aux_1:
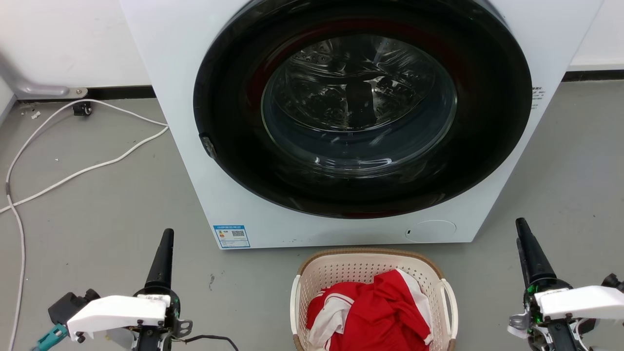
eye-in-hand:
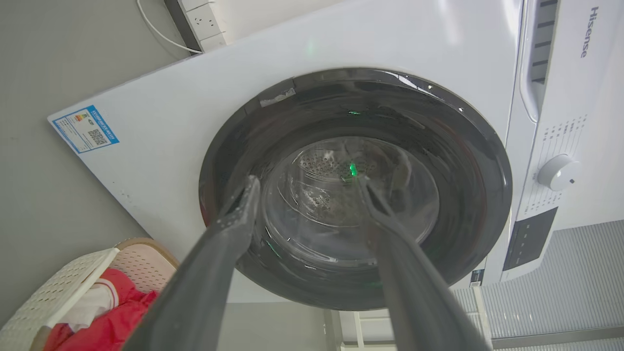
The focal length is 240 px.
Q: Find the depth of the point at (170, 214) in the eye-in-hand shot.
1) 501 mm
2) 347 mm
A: 1
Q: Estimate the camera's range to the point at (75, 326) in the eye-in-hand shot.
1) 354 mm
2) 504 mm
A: 1
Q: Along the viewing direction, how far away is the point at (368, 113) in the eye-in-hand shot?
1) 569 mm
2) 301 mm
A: 2
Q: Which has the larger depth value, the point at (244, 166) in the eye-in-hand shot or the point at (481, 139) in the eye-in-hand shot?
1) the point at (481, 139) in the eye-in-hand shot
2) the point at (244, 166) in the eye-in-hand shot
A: 2
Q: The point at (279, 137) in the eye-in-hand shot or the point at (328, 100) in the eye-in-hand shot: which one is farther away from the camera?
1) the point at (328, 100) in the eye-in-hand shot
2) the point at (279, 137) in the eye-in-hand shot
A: 2
